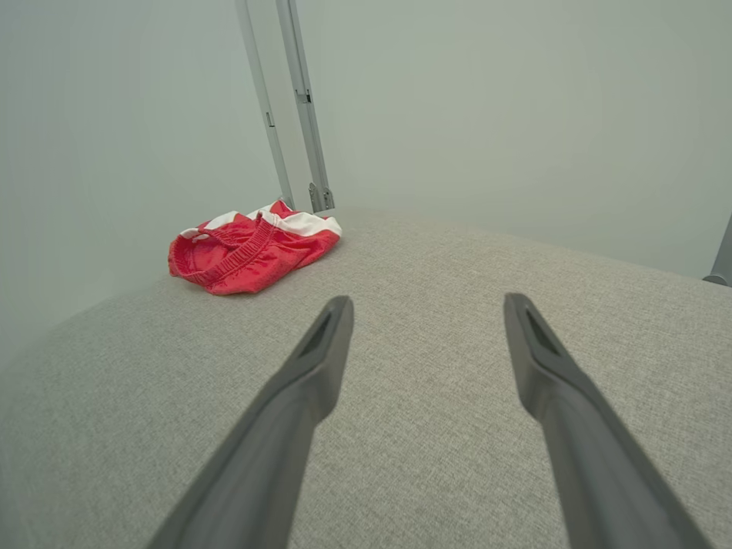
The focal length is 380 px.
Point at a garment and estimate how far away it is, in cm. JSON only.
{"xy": [232, 255], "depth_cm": 38.8}
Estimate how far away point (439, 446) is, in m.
0.216
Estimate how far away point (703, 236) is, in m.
0.585
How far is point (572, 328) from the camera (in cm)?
29.1
